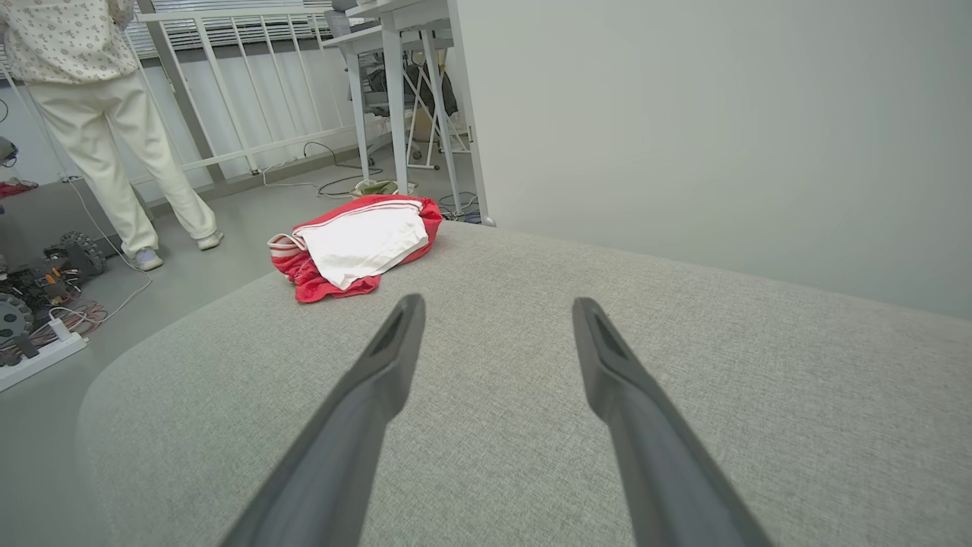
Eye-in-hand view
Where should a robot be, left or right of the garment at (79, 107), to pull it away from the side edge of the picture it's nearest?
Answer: right
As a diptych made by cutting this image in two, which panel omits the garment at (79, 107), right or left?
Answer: right
